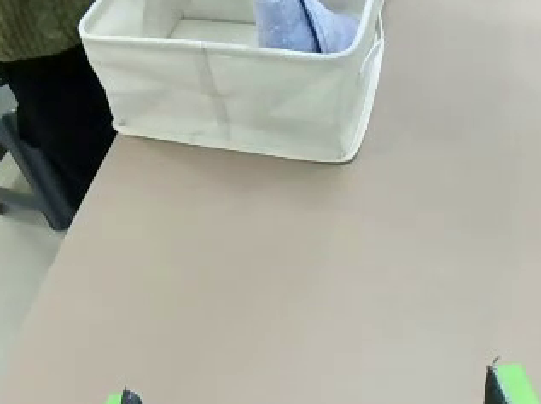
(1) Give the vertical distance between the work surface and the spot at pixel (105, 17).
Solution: 116 mm
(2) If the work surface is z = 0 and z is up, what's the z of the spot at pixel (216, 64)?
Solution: 120 mm
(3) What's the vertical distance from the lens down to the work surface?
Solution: 486 mm
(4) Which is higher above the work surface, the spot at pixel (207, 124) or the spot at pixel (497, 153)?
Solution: The spot at pixel (207, 124)
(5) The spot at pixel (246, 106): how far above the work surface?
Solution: 68 mm
